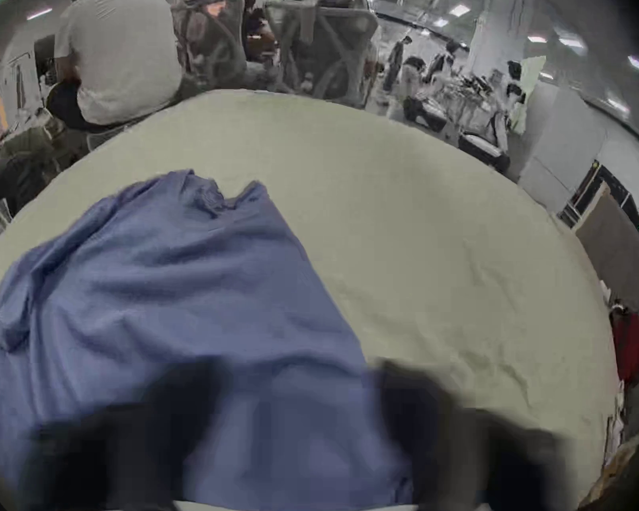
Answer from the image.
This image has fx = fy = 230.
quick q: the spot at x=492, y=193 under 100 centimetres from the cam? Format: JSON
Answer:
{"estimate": true}
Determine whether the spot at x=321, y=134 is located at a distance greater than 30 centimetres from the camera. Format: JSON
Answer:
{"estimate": true}
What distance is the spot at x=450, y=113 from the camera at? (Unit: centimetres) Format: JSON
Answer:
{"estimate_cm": 298.7}
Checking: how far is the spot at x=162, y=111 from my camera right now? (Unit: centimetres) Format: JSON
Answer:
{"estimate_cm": 51.4}
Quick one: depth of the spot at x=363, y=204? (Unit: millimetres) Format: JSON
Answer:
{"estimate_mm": 320}
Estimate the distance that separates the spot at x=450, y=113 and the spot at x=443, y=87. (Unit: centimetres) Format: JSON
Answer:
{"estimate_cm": 62.0}
